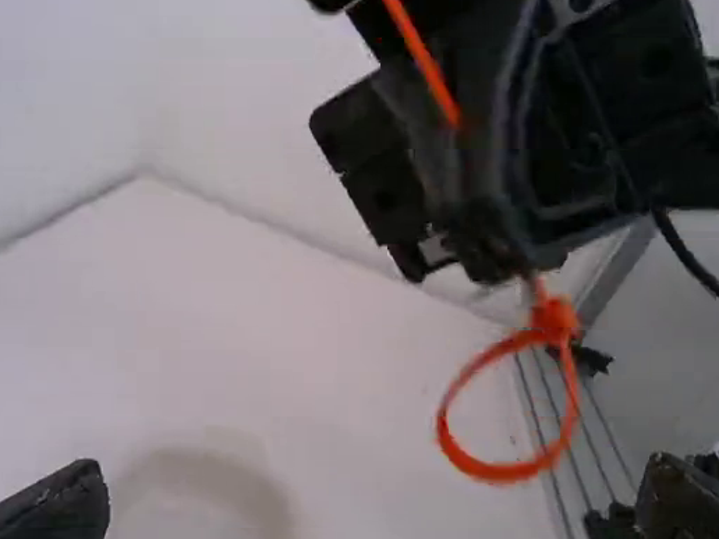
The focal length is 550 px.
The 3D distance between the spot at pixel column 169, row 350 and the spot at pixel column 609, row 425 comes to 0.580 metres.
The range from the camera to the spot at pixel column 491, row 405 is 0.720 metres.
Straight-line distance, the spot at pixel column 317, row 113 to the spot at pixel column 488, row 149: 0.083 metres.
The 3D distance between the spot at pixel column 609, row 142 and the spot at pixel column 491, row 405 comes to 0.631 metres.
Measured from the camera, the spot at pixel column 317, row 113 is 0.160 metres away.
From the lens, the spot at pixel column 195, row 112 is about 0.895 metres away.
